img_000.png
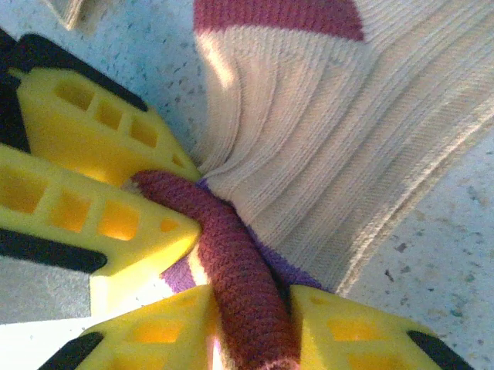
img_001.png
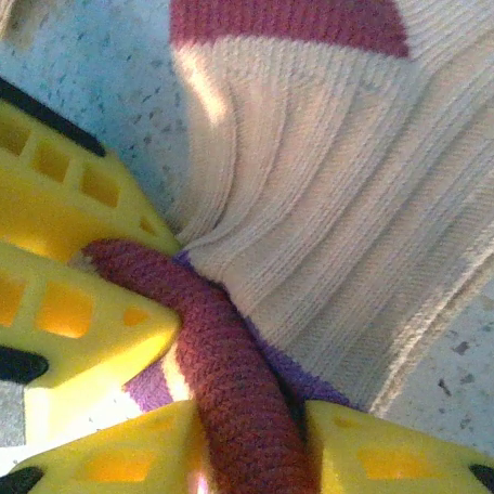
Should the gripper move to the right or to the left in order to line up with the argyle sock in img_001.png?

right

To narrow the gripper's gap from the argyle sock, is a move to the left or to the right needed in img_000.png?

right

